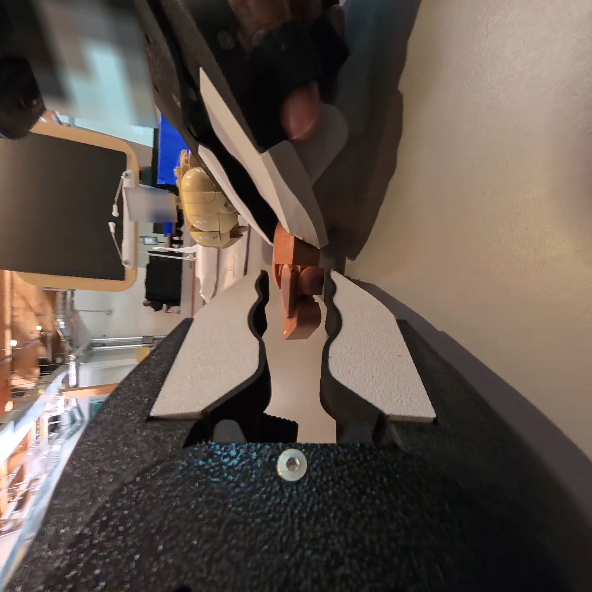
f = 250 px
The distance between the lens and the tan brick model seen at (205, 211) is 185 mm.
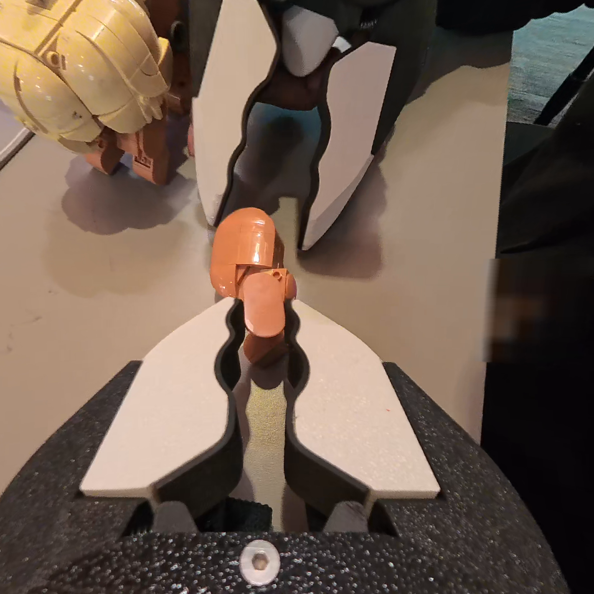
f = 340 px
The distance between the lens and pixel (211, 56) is 153 mm.
